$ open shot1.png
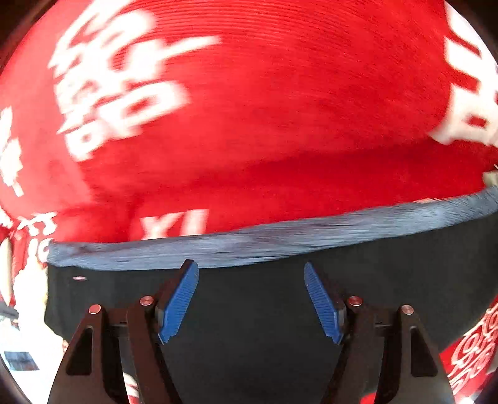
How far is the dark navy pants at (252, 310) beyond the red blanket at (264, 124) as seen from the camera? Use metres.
0.025m

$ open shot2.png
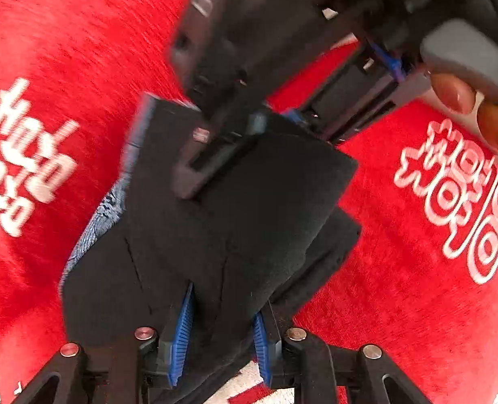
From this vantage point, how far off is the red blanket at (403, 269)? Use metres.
0.187m

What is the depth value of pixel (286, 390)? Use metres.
0.157m

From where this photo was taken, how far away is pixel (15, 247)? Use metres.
0.214m

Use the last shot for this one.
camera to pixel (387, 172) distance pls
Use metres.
0.247m

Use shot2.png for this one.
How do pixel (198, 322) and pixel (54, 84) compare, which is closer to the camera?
pixel (198, 322)

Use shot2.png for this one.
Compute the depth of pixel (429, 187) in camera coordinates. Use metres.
0.222m

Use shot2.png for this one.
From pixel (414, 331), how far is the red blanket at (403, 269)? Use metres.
0.057m

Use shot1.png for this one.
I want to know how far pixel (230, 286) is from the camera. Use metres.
0.160m

